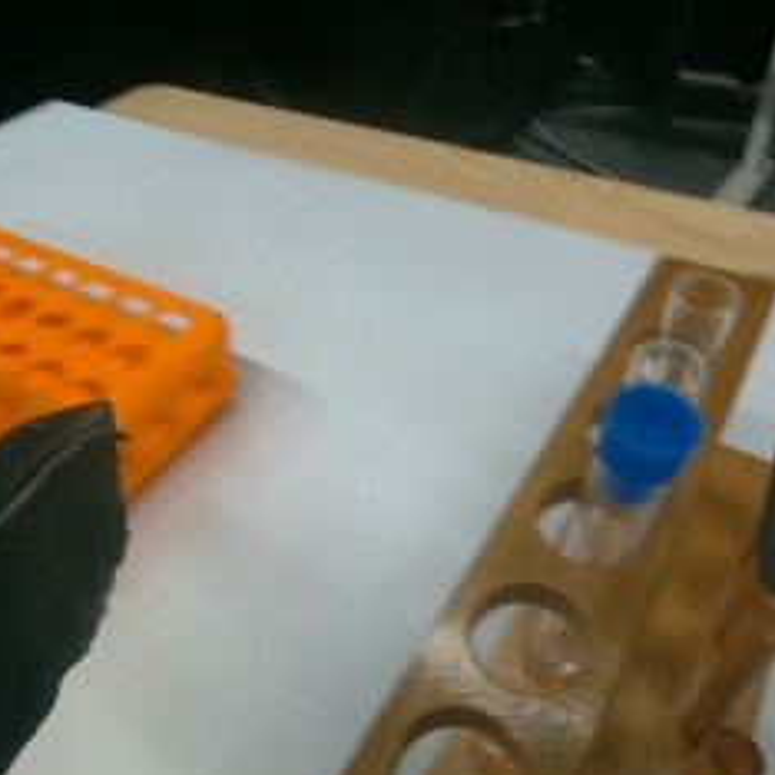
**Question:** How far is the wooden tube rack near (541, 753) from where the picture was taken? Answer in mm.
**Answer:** That's 121 millimeters.

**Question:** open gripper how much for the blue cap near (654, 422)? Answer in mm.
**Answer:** I'd put it at 15 millimeters.

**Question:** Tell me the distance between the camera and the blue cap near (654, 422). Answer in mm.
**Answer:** It's roughly 124 millimeters from the lens.

